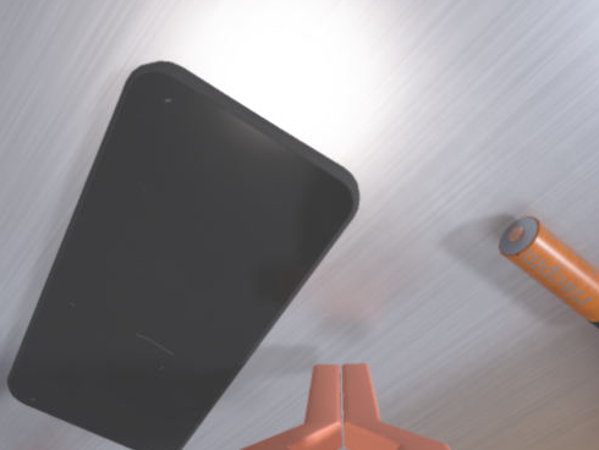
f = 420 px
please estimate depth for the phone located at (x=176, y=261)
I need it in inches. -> The phone located at (x=176, y=261) sits about 5.3 inches away.
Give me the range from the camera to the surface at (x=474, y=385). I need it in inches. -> Somewhere near 6.1 inches.
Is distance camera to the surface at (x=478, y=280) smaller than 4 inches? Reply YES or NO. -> NO.
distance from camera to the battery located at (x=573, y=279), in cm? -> The battery located at (x=573, y=279) sits about 11.4 centimeters away.
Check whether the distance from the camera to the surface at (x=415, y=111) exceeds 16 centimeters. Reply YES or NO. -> NO.
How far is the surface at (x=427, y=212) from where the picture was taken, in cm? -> Estimated at 12.6 centimeters.
